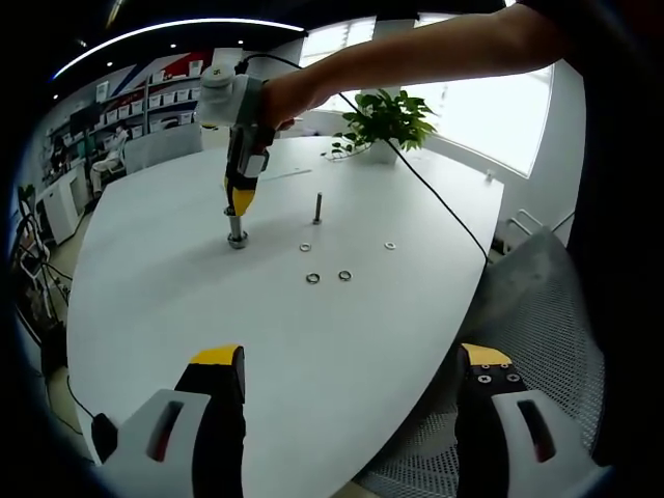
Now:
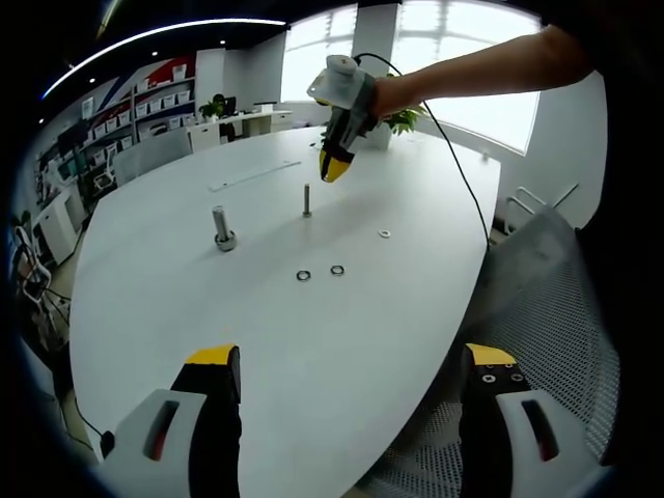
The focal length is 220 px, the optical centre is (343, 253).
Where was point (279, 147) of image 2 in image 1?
[290, 154]
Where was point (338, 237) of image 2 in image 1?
[346, 245]
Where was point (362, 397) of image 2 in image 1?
[364, 396]
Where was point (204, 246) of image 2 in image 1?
[214, 242]
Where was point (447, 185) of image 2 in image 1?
[451, 203]
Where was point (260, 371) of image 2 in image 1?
[267, 366]
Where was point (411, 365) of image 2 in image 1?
[410, 369]
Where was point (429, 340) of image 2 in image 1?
[427, 347]
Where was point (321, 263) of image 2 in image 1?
[329, 267]
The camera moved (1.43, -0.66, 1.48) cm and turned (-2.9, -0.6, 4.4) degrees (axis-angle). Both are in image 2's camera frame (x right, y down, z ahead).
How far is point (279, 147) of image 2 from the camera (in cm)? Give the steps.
In image 1: (290, 154)
Lens distortion: too large to triangulate
Depth ≈ 80.6 cm
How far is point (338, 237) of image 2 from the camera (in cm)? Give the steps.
In image 1: (346, 245)
Lens distortion: small
With the camera's turn undone = (346, 245) rotated by (2.9, 0.6, -4.4) degrees = (347, 234)
Parallax in x = 347 - 338 = 9 px, too small to triangulate
Depth ≈ 35.1 cm
